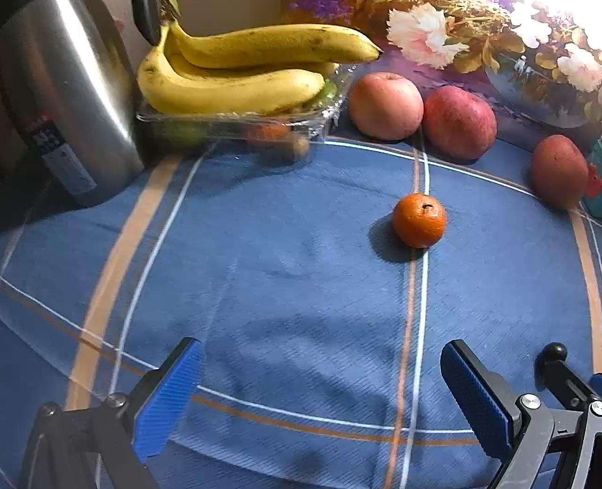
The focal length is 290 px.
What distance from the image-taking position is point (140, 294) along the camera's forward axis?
0.18 m

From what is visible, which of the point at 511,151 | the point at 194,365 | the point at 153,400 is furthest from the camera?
the point at 511,151

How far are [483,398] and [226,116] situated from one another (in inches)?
8.94

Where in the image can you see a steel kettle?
(61, 93)

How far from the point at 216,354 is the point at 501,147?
360 mm

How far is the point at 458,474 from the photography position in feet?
0.38

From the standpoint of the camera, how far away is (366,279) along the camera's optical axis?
187 mm

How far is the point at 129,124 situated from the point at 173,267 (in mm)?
146

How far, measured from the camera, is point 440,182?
0.23 m

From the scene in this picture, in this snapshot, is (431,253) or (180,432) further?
(431,253)

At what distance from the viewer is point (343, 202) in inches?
8.57

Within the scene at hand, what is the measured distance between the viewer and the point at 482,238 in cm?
20.0

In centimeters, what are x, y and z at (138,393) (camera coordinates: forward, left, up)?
(6.8, 5.1, -4.5)

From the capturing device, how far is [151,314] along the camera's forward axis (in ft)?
0.58

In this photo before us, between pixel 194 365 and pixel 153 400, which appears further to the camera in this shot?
pixel 194 365

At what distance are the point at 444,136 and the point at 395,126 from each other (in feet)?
0.16

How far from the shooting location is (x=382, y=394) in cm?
14.9

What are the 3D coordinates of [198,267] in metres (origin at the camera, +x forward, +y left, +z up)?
(0.193, 0.074, -0.016)

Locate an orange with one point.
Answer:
[418, 220]
